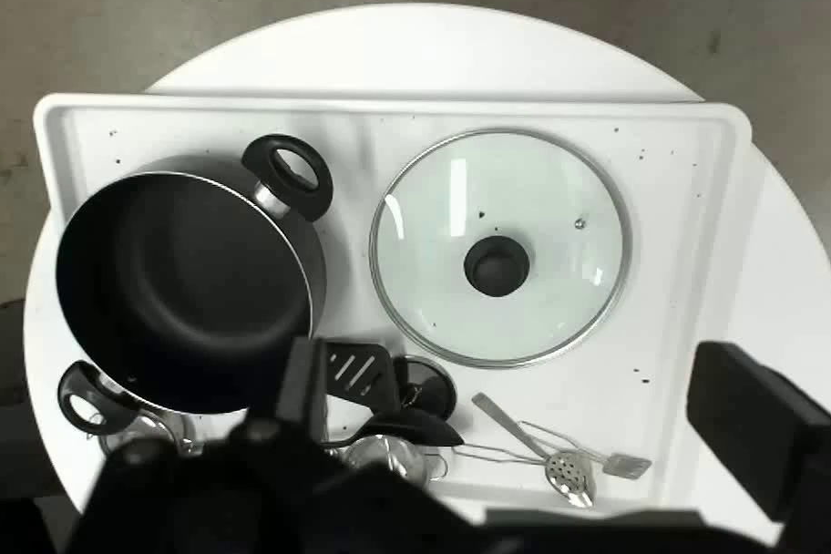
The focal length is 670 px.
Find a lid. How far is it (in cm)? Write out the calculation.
Pixel: (500, 221)
Edges: (402, 328), (594, 167)
Apparent size = sqrt((594 - 402)**2 + (328 - 167)**2) = 251 px
True size ~ 24.8 cm
Distance = focal length * true size / apparent size = 670 * 24.8 / 251 = 66.2 cm
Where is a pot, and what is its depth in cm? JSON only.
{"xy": [191, 287], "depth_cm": 72.5}
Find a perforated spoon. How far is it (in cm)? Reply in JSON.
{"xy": [569, 474], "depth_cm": 74.2}
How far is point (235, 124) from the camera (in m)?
0.63
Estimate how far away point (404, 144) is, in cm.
62.9
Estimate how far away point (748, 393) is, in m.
0.14
